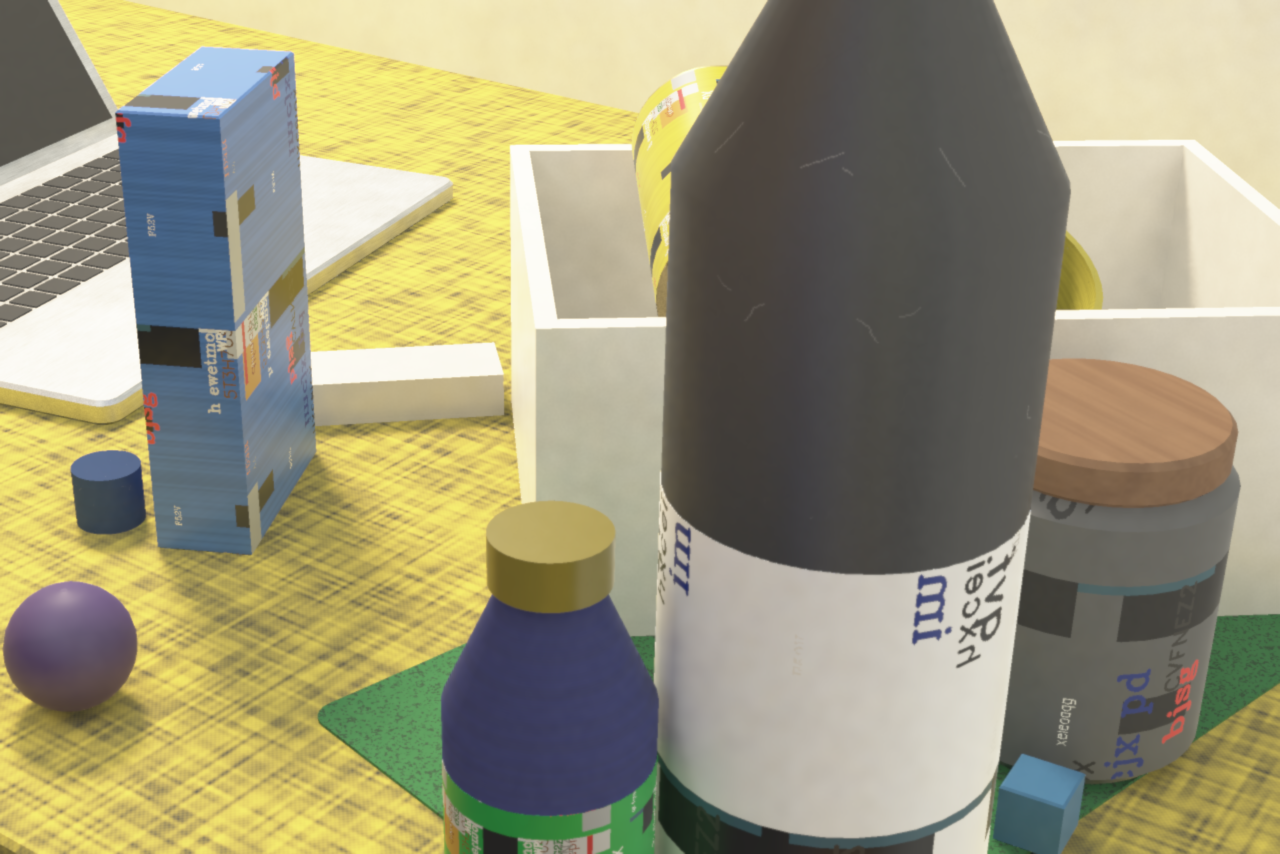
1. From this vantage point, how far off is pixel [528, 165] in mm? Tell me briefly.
About 781 millimeters.
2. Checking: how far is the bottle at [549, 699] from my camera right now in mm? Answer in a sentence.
The depth is 436 millimeters.
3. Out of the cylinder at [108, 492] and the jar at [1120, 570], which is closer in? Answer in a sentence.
The jar is closer.
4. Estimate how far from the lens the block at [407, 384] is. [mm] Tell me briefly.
Depth: 833 millimeters.
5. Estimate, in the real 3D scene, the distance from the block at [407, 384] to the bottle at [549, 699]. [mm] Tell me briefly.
Best guess: 413 millimeters.
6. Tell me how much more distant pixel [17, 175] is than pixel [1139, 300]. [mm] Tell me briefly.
Something like 230 millimeters.
